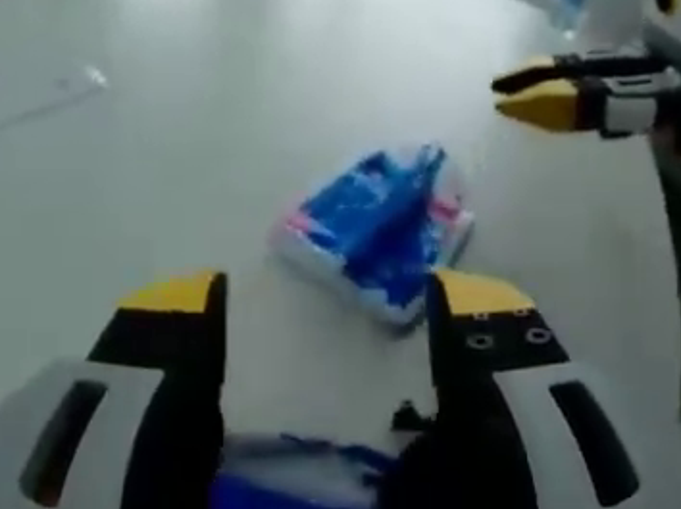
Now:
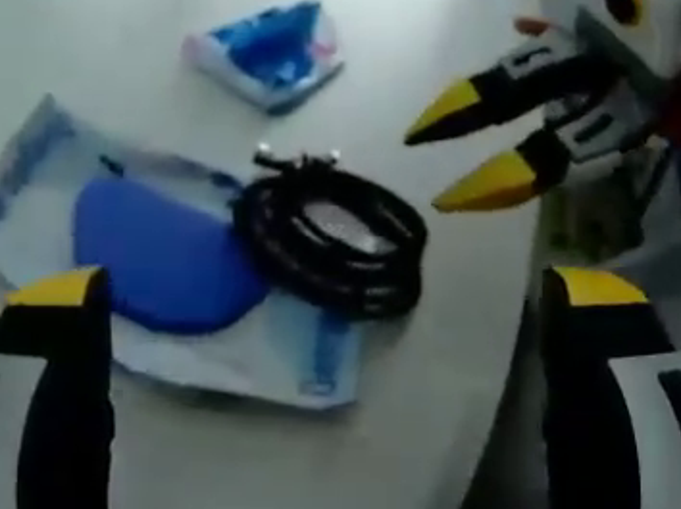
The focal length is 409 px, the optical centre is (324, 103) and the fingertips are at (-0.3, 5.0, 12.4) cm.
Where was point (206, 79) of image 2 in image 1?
[306, 283]
